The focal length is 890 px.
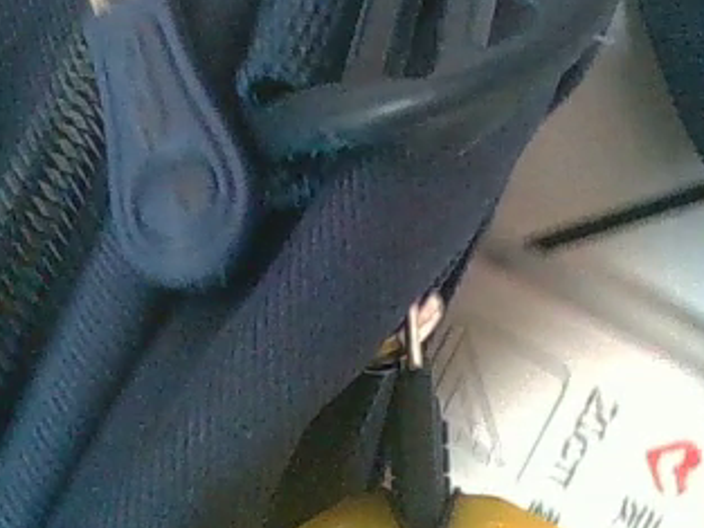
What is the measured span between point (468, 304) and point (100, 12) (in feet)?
0.325

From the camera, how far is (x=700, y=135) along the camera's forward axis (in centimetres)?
13.6

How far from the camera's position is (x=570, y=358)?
15.8 cm

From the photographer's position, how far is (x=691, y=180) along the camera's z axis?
0.495 feet

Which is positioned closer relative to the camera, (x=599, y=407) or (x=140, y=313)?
(x=140, y=313)

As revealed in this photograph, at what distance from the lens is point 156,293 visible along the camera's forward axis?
83 millimetres

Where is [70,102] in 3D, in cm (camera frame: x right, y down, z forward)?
(-2.8, -1.6, 8.8)

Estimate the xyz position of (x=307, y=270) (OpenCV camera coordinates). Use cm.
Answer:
(-0.4, 0.1, 7.8)

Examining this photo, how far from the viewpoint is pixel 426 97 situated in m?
0.073

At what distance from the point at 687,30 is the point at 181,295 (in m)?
0.091

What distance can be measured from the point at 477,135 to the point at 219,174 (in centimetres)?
2.3

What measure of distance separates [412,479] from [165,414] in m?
0.026

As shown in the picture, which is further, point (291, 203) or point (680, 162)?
point (680, 162)

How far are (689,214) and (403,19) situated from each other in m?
0.090

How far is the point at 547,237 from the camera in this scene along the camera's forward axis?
162mm

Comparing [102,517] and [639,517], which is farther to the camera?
[639,517]

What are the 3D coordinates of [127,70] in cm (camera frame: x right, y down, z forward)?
(-2.1, -1.8, 8.4)

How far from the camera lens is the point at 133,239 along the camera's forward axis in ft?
0.265

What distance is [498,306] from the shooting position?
16.5 centimetres

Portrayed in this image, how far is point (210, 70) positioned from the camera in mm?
84
